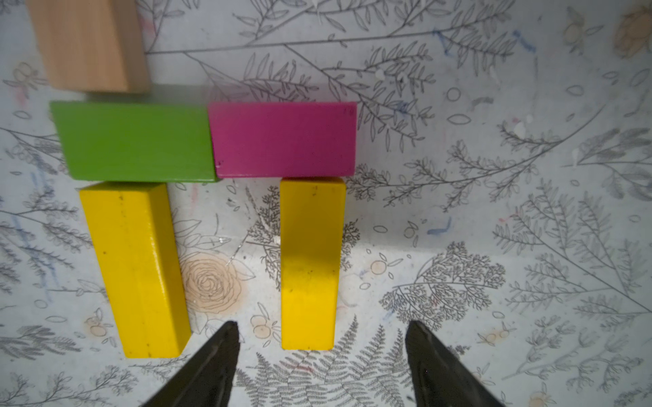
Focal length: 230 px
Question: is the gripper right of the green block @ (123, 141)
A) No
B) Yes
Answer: B)

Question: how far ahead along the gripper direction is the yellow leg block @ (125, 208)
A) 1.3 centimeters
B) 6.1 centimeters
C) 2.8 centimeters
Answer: C)

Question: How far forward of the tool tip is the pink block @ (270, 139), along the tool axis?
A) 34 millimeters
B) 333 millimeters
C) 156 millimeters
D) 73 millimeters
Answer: A)

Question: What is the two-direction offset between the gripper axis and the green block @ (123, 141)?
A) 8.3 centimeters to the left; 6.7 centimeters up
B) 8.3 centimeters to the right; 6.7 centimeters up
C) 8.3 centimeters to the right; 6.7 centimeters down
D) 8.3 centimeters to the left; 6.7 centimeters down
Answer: A)

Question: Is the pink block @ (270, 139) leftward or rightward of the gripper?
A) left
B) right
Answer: A)

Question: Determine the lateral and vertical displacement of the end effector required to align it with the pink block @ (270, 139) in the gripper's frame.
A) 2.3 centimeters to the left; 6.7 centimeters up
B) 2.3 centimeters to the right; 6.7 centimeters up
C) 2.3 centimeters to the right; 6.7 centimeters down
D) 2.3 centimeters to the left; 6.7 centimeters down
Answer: A)

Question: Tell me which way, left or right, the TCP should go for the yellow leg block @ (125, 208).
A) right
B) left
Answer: B)

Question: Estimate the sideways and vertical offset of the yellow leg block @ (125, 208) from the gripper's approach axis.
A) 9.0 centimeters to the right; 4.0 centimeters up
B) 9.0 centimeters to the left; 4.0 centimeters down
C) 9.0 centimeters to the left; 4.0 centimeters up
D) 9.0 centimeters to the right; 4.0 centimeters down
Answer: C)

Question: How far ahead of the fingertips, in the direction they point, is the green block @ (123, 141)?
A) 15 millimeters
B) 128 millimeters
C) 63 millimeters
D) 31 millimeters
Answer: D)

